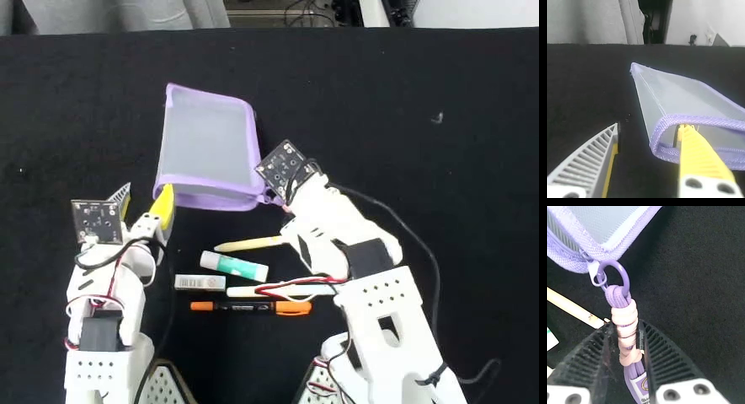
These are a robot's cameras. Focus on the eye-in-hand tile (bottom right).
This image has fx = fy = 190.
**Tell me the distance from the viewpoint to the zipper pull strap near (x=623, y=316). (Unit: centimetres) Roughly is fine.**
13

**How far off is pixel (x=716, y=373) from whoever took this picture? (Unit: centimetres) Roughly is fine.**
23

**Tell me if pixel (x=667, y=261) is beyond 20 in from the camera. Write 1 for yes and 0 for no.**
0

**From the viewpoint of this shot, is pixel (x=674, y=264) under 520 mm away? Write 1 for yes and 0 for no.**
1

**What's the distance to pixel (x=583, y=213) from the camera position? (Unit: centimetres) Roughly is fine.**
21

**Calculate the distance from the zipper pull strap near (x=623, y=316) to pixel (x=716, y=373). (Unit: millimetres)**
157

